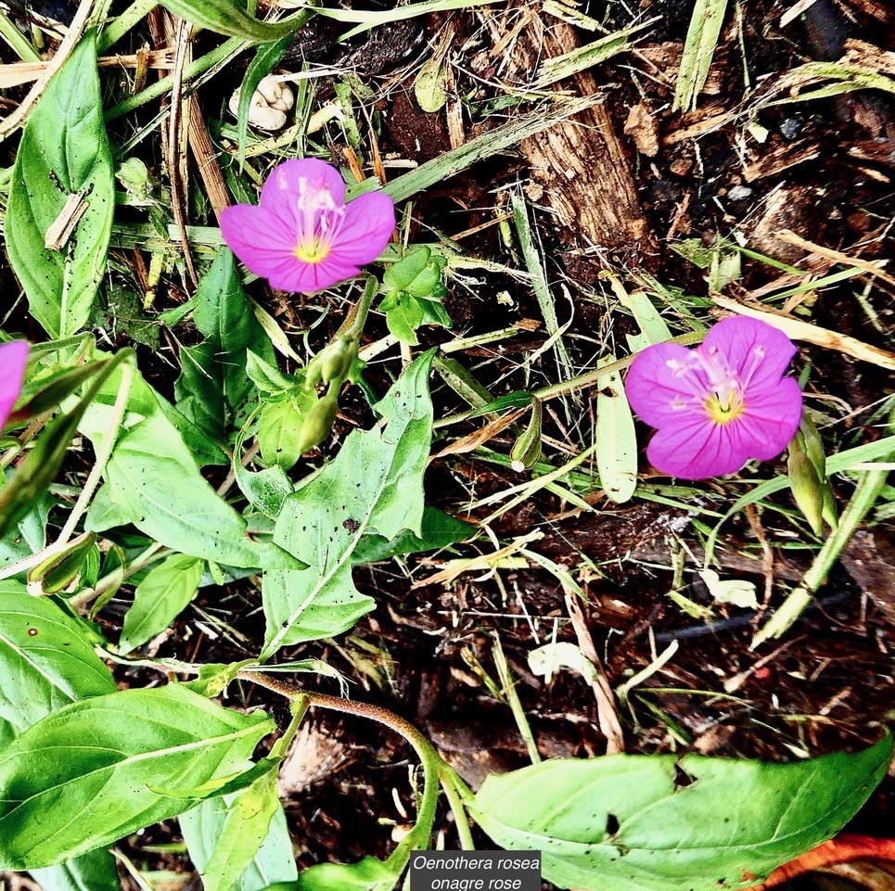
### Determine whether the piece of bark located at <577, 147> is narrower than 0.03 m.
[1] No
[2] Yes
2

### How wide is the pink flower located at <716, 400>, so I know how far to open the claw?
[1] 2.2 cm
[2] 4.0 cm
1

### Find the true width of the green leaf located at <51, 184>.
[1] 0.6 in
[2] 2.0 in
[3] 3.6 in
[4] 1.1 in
1

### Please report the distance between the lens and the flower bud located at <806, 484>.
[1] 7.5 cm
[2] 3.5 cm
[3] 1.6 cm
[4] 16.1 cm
4

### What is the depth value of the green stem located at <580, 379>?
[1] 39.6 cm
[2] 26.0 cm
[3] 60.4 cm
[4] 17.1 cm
4

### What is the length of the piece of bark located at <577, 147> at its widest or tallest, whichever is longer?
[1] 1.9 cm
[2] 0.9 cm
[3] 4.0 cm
3

